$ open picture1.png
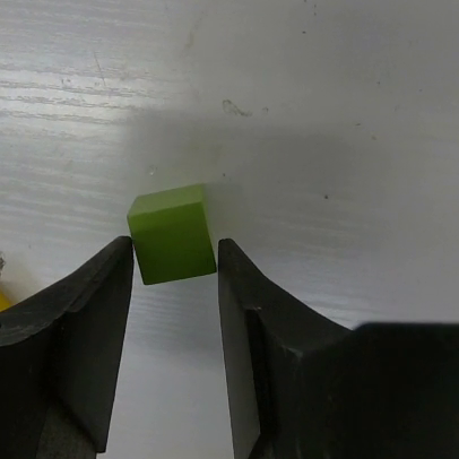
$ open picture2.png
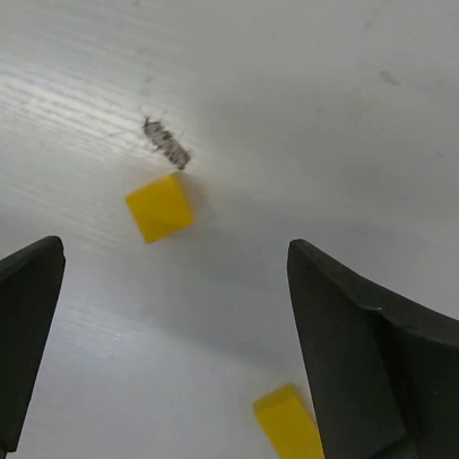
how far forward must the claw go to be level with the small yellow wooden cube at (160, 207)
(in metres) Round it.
0.05 m from the fingertips.
